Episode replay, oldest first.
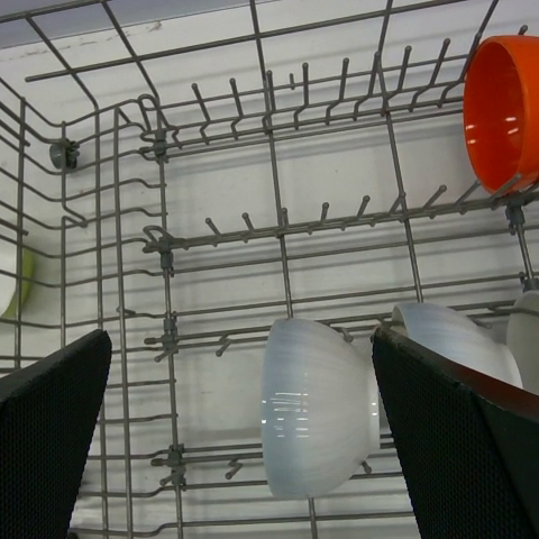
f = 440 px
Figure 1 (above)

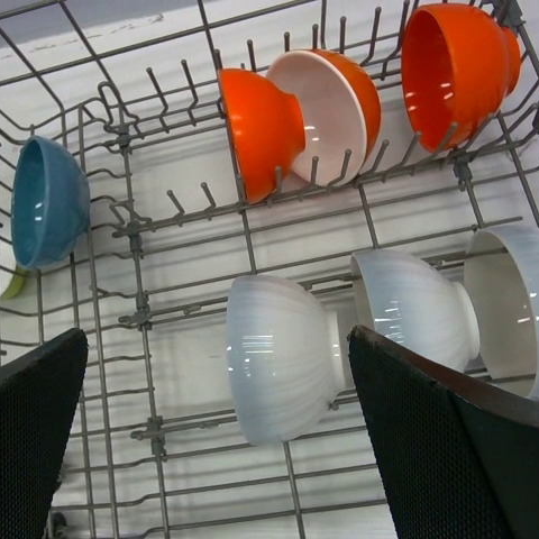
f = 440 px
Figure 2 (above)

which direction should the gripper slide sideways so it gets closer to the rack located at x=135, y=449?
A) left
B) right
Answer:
A
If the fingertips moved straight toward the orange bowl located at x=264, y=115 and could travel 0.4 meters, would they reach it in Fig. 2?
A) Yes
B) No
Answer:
A
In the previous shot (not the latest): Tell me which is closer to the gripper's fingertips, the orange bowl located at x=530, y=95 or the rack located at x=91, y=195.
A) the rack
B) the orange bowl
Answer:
B
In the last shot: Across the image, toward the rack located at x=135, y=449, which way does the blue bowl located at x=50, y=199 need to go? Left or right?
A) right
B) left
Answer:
A
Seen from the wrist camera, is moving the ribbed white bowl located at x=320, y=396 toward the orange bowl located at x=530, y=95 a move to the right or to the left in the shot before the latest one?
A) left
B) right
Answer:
B
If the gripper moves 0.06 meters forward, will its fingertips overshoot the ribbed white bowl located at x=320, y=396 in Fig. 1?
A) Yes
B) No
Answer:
A
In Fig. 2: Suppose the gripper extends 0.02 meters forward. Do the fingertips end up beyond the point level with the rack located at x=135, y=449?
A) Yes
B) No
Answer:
B
